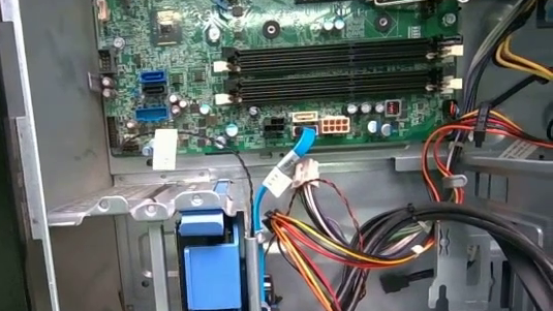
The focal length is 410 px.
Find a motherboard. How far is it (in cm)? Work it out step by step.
Location: (239, 51)
Edge pixels: (99, 55), (453, 55)
Size in pixels = 453 − 99 = 354 px
Actual size ≈ 23.3 cm
Distance from the camera = focal length × actual size / size in pixels = 410 × 23.3 / 354 = 27.0 cm
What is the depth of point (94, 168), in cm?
27.5
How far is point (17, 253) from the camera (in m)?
0.146
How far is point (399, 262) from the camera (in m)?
0.247
